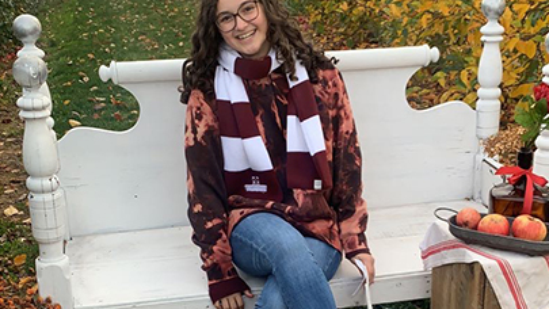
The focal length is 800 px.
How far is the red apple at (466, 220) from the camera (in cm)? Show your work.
Endpoints: (455, 218), (481, 218)
True size ≈ 7.2 cm
Size in the image = 481 - 455 = 26 px
Distance from the camera = focal length × true size / size in the image = 800 × 7.2 / 26 = 221.5 cm
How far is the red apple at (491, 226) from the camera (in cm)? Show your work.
Endpoints: (478, 223), (509, 226)
True size ≈ 8.6 cm
Size in the image = √((509 - 478)² + (226 - 223)²) = 31 px
Distance from the camera = focal length × true size / size in the image = 800 × 8.6 / 31 = 221.9 cm
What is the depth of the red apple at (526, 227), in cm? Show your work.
Endpoints: (511, 227), (546, 227)
True size ≈ 9.5 cm
Size in the image = 546 - 511 = 35 px
Distance from the camera = focal length × true size / size in the image = 800 × 9.5 / 35 = 217.1 cm
